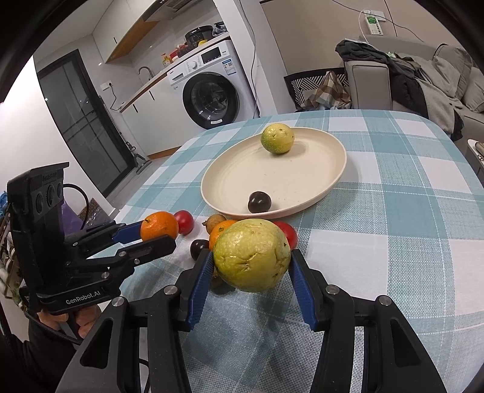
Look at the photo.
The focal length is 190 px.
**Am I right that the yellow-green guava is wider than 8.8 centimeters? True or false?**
false

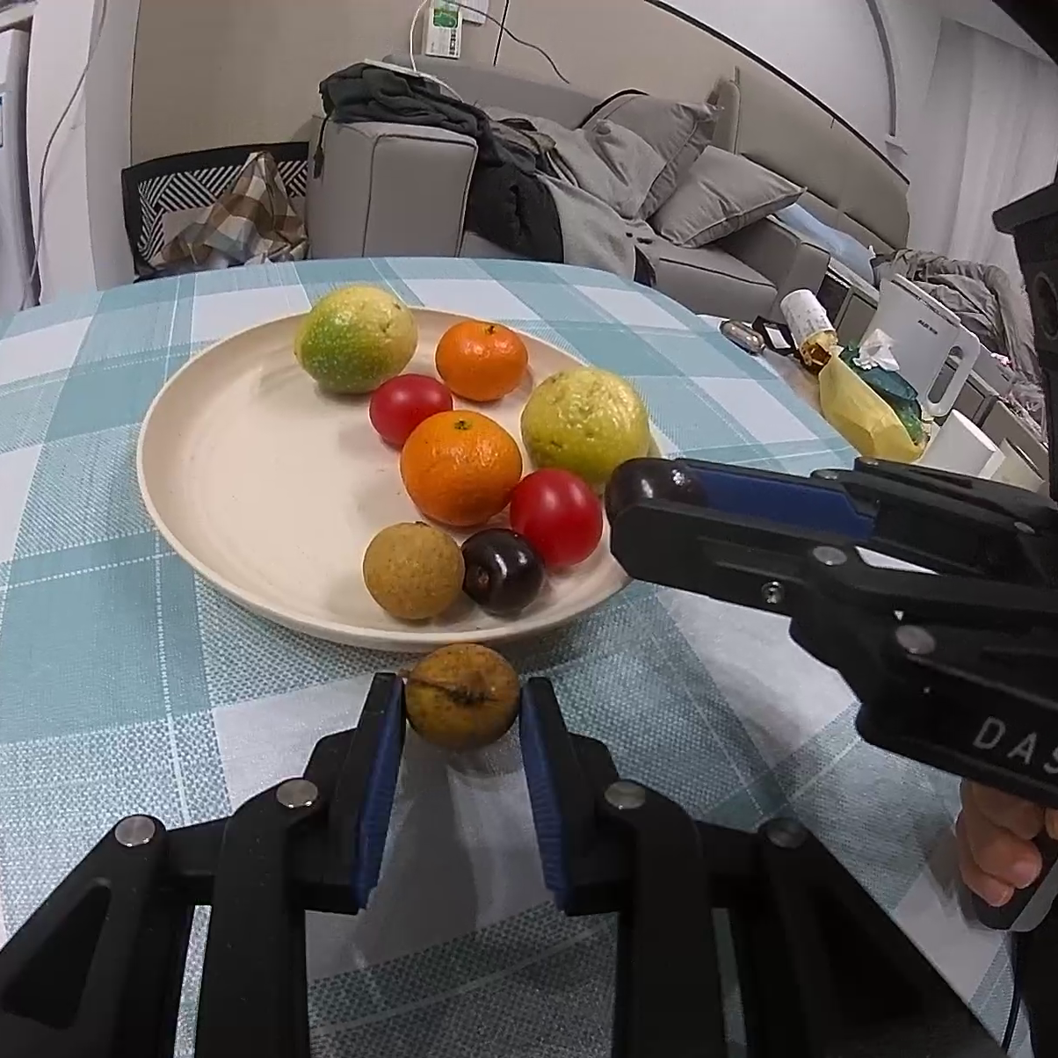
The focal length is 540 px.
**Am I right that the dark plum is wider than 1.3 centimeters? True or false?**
true

